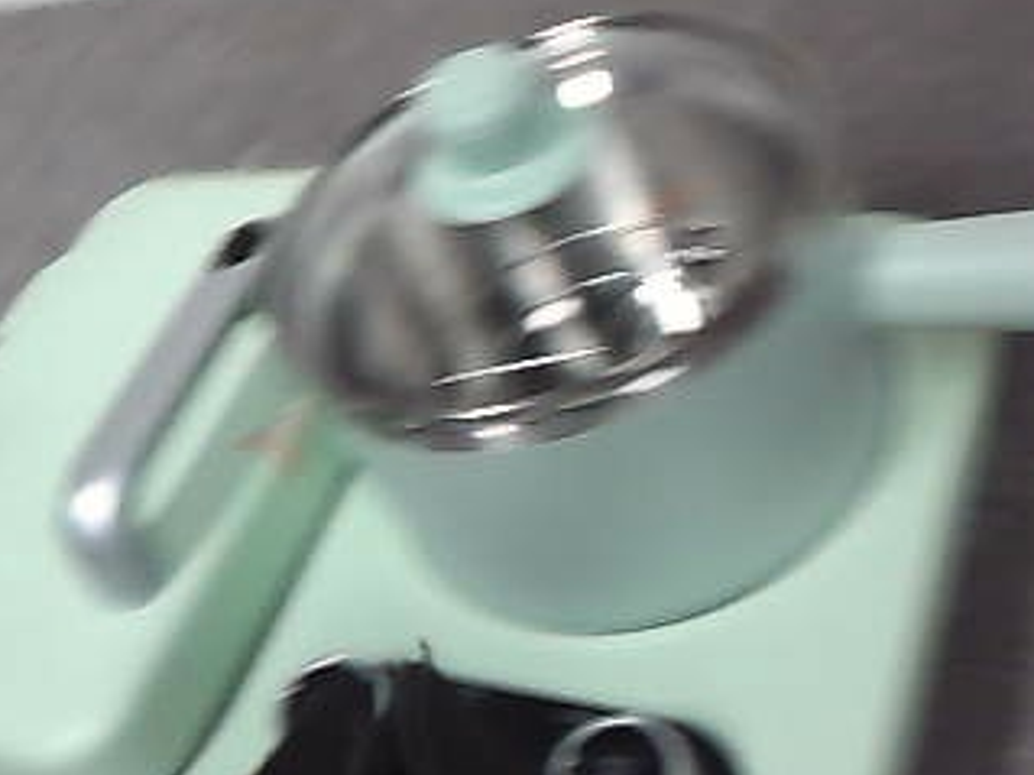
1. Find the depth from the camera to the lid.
36.8 cm from the camera.
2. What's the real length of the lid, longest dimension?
My estimate is 14.9 cm.
